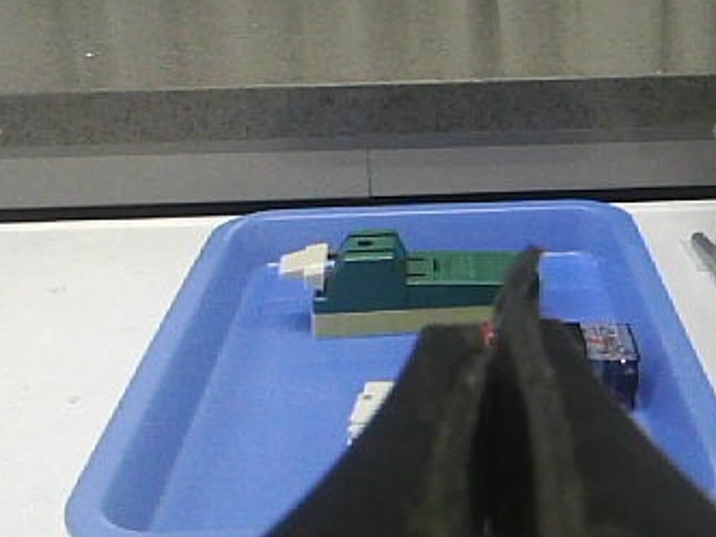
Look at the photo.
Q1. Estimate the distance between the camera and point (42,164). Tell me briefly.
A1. Roughly 728 mm from the viewpoint.

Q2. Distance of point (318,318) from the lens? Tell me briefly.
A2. Roughly 558 mm.

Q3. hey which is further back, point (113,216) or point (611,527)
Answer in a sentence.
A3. Point (113,216) lies farther out.

